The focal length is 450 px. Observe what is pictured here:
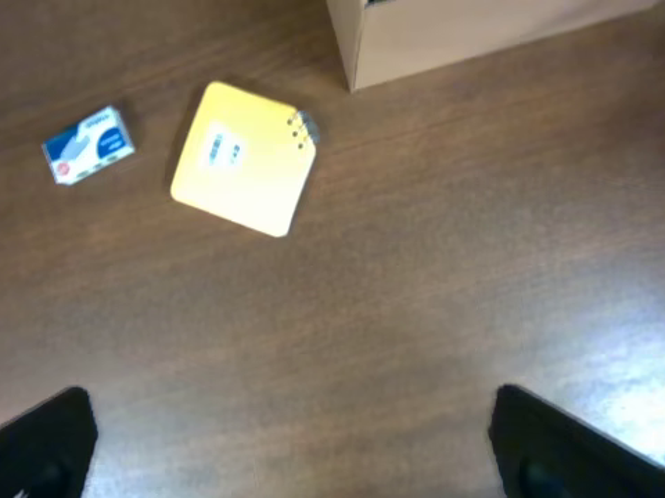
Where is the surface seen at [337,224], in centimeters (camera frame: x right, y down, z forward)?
(0.2, -1.6, 29.4)

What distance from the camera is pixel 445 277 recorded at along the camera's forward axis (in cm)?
29.4

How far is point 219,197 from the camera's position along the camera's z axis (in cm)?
28.1

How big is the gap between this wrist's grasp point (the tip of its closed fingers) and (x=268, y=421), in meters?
0.218

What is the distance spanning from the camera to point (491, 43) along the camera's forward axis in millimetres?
277

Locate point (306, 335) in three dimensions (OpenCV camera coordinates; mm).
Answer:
(-17, 57, 294)

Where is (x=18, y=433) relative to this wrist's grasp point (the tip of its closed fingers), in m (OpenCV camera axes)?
(-0.042, -0.004, -0.027)

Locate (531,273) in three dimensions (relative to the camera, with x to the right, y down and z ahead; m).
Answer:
(0.125, 0.015, 0.294)

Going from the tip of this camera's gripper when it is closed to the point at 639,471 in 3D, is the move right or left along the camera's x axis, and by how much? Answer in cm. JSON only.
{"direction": "right", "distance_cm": 4.9}

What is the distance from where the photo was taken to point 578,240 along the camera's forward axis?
0.965 feet

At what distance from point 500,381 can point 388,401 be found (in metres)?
0.073

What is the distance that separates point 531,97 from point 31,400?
0.391 metres

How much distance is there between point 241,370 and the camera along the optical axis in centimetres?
29.4

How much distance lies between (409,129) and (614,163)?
0.130 meters

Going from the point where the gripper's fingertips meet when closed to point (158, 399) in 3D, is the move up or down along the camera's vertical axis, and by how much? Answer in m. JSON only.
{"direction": "down", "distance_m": 0.067}

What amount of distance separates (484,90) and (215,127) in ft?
0.567

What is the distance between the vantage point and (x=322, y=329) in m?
0.294

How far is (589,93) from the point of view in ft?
0.963

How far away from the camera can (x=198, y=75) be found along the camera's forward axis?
0.965 feet

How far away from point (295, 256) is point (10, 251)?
0.199m

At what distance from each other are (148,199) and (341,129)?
137 mm

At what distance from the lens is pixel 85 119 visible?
279 mm
